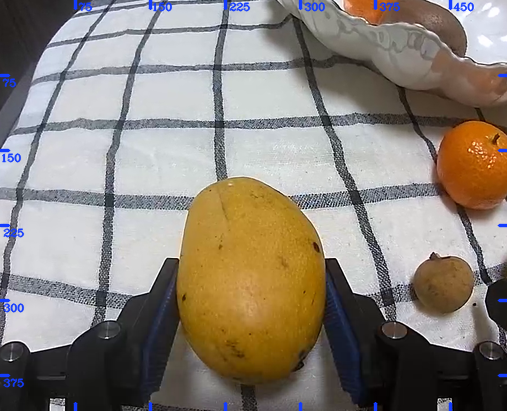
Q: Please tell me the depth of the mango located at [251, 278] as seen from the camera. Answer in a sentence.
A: It's 0.093 m away.
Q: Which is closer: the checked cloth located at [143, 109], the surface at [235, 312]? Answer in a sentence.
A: The surface at [235, 312] is nearer the lens.
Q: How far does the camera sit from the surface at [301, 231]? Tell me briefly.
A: Depth: 0.106 m.
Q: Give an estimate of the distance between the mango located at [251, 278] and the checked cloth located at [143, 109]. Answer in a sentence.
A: They're about 0.146 m apart.
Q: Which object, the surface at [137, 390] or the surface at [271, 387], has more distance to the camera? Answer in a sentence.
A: The surface at [271, 387] is the farther one.
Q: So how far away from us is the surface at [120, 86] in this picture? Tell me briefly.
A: Approximately 0.208 m.
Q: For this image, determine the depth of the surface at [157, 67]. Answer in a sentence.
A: It's roughly 0.217 m from the lens.
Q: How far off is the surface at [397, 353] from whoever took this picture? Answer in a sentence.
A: That's 0.068 m.
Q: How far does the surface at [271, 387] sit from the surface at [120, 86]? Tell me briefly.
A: About 0.201 m, straight-line.
